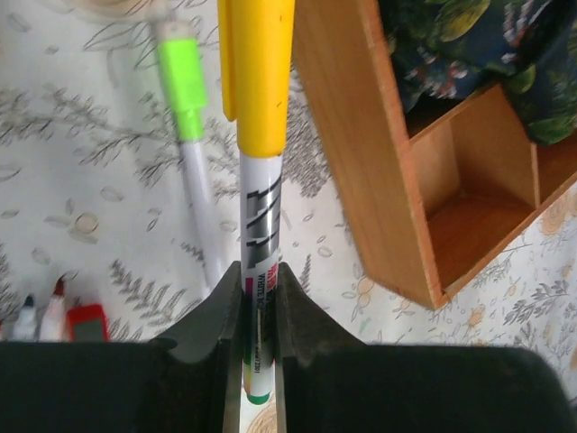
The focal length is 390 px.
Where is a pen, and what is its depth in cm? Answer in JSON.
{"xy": [255, 20], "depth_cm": 6.9}
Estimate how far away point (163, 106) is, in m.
0.15
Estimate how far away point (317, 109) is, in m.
0.17
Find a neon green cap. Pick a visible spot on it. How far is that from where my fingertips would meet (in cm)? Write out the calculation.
Where the fingertips would meet: pixel (260, 271), depth ≈ 14.9 cm
Neon green cap: pixel (178, 51), depth ≈ 13.4 cm
Ahead = object depth - fingertip depth = 13.4 - 14.9 = -1.5 cm
Right of the fingertips ≈ -2.8 cm
Down from the fingertips ≈ -7.8 cm
Straight-line distance = √(ahead² + right² + down²) = √((-1.5)² + (-2.8)² + (-7.8)²) = 8.4 cm
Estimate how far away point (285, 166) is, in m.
0.18
